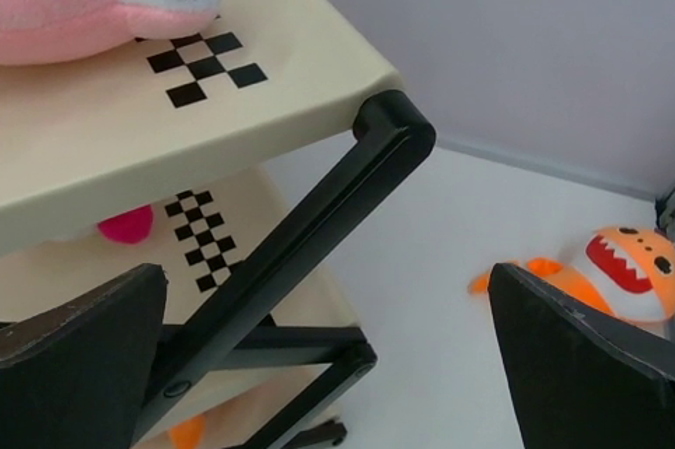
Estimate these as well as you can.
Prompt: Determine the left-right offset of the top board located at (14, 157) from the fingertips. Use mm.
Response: 100 millimeters to the left

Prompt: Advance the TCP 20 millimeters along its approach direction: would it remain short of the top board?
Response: yes

